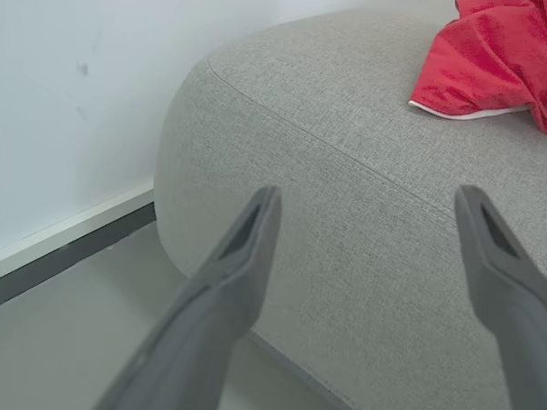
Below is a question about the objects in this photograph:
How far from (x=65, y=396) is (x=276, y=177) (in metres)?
0.331

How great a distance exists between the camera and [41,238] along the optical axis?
53.9 cm

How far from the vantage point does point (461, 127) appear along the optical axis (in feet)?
1.059

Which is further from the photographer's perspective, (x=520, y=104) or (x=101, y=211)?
(x=101, y=211)

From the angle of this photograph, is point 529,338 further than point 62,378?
No

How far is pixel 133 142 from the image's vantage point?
0.572 meters

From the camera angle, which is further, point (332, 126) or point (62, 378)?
point (62, 378)

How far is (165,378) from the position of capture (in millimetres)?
71

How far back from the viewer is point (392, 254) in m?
0.305

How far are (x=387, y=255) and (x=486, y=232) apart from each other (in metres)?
0.220

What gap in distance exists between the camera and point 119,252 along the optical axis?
62.5 centimetres

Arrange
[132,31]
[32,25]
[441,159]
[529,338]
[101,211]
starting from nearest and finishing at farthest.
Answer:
[529,338]
[441,159]
[32,25]
[132,31]
[101,211]

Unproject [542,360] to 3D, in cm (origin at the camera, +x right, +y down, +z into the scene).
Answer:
(4.5, 2.7, 6.6)

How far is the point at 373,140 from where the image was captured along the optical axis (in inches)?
12.64

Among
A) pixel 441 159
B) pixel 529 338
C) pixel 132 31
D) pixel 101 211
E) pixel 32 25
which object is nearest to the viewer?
pixel 529 338

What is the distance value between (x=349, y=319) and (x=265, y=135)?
0.526ft

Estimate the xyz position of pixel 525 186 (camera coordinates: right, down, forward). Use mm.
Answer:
(182, -13, 286)

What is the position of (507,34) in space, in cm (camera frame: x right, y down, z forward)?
(18.6, -13.8, 31.3)

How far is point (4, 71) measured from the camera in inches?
16.64

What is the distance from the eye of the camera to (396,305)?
1.020 feet

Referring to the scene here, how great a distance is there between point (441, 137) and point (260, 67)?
6.49 inches

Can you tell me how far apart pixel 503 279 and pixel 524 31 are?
0.313 meters

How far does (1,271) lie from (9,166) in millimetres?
121
